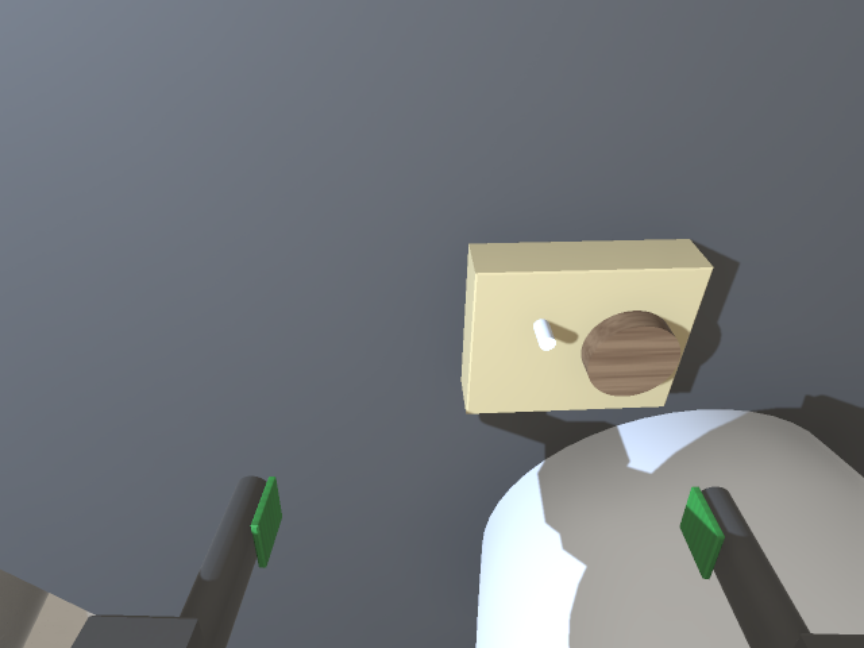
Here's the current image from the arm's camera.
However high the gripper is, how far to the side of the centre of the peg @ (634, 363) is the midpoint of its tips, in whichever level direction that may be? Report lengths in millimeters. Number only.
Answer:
49
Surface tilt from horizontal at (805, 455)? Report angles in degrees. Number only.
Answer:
79
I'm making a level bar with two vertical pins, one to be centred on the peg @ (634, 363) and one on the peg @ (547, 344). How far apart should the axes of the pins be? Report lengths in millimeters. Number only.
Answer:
28
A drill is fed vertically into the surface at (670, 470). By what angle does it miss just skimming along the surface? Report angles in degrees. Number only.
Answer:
11
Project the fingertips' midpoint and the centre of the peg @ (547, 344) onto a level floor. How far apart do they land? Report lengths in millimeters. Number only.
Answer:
25
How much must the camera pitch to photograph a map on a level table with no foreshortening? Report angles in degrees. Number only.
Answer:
37
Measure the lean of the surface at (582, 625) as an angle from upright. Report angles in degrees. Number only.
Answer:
8
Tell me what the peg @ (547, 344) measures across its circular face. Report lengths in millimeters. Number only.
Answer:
4
